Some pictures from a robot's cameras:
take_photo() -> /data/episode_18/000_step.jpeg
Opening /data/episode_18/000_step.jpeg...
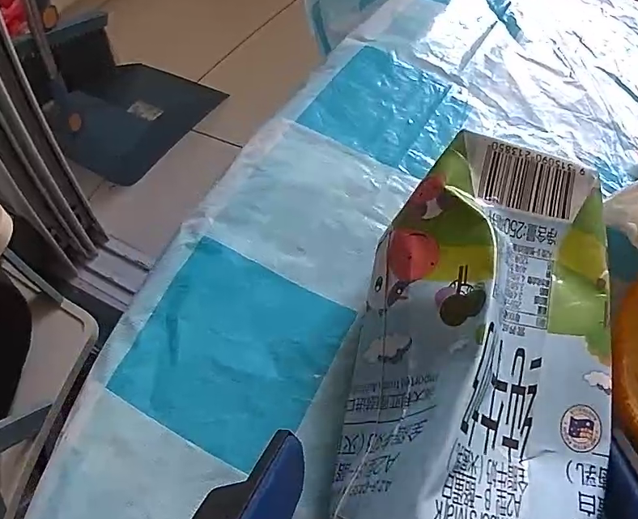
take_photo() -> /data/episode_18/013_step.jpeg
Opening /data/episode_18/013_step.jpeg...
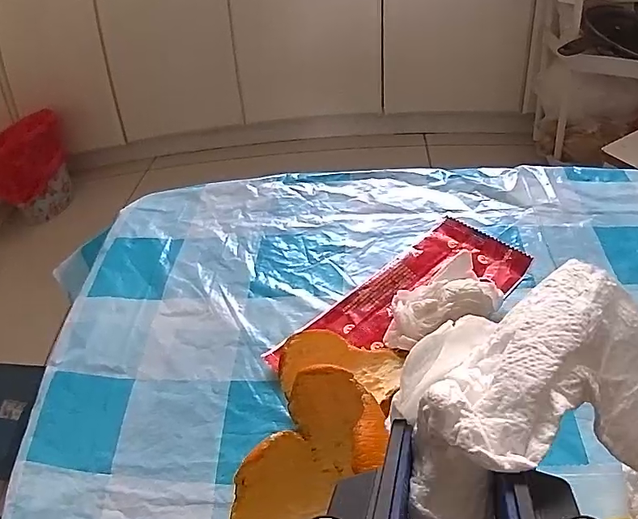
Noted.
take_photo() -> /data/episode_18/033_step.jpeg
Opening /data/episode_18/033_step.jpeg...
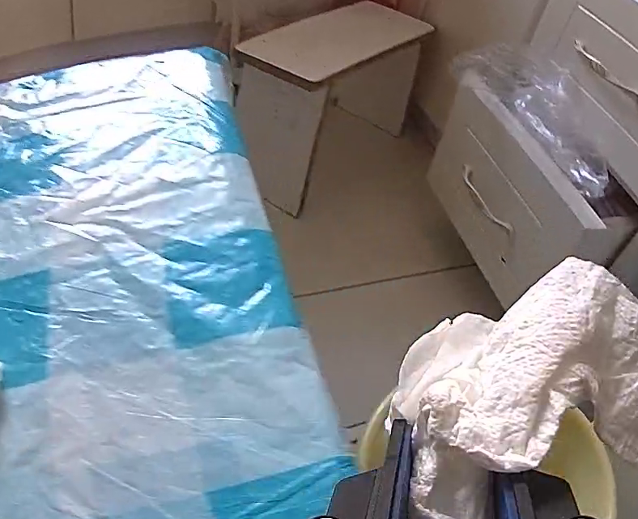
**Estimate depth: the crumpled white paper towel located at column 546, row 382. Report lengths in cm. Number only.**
9.2

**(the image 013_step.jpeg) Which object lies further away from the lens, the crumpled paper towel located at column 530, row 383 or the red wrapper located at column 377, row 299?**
red wrapper

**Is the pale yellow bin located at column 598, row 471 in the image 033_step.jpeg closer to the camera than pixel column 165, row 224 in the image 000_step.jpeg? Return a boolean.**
true

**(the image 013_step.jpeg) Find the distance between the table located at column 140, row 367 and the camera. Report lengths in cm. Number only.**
25.7

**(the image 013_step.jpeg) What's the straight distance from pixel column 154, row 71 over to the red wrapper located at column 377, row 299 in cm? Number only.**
118.5

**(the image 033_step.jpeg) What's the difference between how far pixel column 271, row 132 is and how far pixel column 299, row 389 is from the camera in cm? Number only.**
60.2

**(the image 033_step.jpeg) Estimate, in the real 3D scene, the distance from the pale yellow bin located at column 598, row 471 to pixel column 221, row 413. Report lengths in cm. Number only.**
33.5

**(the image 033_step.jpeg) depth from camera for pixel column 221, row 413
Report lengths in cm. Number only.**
17.2

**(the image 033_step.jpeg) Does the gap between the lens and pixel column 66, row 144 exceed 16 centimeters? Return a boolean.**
true

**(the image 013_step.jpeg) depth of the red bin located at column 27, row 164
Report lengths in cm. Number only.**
114.4

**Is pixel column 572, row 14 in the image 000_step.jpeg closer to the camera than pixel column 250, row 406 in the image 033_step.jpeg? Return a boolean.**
false

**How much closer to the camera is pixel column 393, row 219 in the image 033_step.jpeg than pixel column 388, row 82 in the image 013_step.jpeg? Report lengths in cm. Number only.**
33.0

